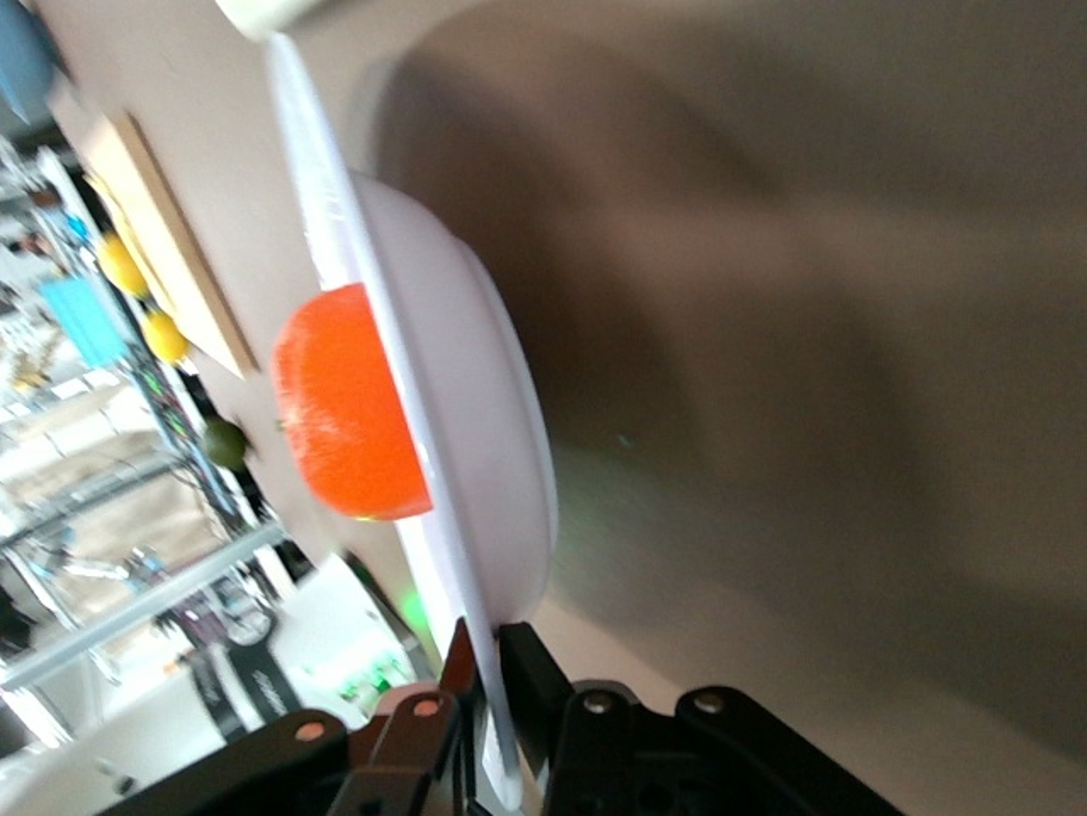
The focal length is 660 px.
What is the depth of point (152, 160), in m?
0.55
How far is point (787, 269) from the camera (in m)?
0.13
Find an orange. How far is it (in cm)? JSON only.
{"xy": [349, 437], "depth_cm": 15.5}
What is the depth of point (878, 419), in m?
0.13
